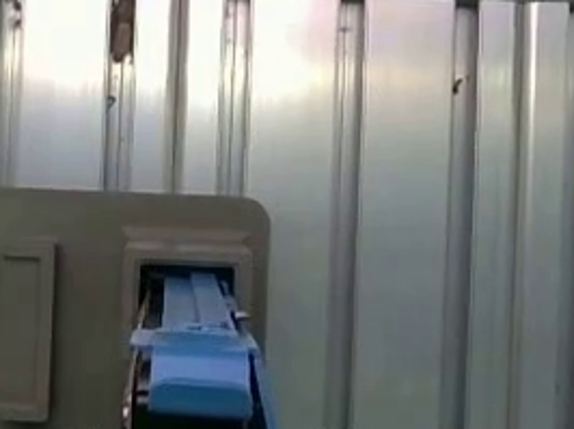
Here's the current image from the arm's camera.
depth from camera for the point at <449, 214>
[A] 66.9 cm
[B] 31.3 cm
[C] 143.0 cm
[B]
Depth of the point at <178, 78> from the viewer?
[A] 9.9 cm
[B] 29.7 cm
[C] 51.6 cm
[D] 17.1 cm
[B]
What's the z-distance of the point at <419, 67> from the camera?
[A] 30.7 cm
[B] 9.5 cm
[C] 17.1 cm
[A]
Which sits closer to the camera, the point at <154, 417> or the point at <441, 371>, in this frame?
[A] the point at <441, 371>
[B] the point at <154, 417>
[B]
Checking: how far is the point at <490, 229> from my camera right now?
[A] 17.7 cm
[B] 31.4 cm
[B]
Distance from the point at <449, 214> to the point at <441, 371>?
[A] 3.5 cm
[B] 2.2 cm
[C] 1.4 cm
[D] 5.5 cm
[D]
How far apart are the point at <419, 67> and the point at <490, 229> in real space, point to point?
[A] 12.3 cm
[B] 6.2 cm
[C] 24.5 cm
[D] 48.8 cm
[B]
